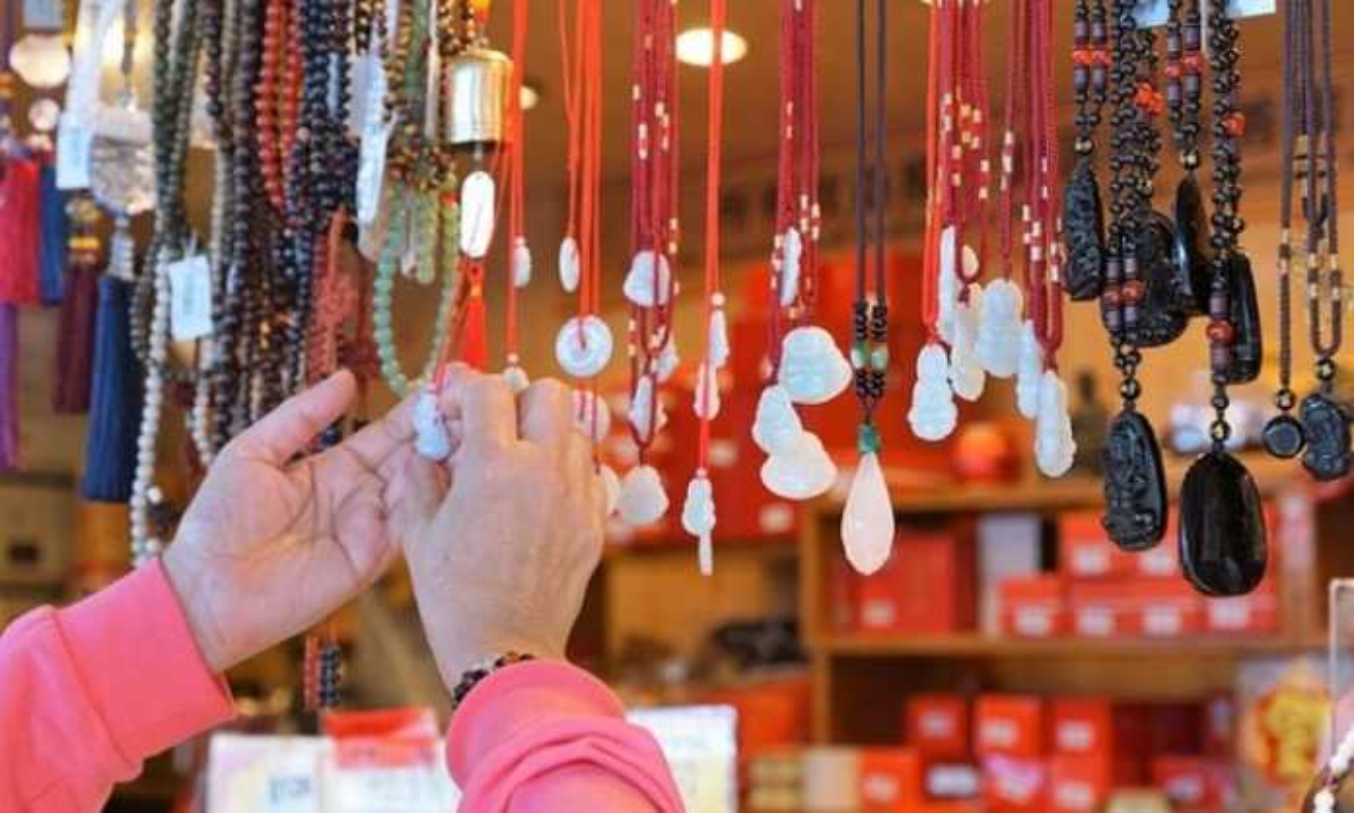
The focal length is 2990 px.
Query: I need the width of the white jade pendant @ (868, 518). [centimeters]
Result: roughly 1.9 centimeters
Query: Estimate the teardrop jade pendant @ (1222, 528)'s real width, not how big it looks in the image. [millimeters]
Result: roughly 31 millimeters
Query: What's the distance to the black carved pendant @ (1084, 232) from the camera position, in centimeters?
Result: roughly 111.4 centimeters
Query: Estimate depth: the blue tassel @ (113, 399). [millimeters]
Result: roughly 1390 millimeters
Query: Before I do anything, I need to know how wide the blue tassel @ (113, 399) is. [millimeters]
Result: roughly 24 millimeters
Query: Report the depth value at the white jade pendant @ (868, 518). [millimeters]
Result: roughly 1140 millimeters
